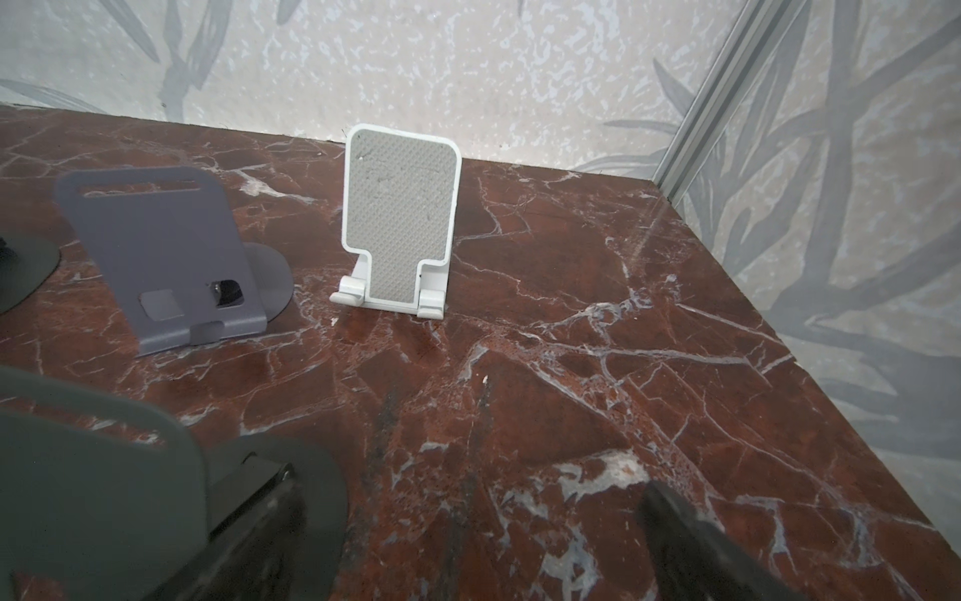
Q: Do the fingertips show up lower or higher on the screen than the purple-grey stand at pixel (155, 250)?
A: In the shot, the fingertips appear lower than the purple-grey stand at pixel (155, 250).
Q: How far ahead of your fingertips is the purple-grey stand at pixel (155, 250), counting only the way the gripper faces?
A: 9.1 centimetres or so.
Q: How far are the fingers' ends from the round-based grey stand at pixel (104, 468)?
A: roughly 7.9 centimetres
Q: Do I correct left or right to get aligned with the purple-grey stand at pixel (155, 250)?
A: Left, that's it.
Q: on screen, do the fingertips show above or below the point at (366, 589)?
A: The fingertips appear above the point at (366, 589) in the shot.
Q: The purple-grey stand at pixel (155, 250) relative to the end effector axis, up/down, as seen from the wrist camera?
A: The purple-grey stand at pixel (155, 250) is 3.7 centimetres up.
